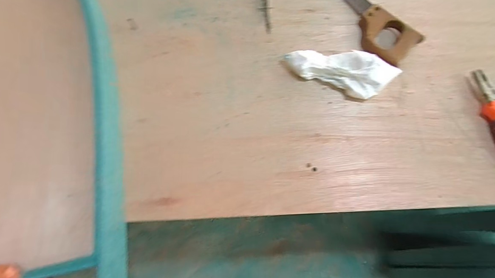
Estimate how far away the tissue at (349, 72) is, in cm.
44.1
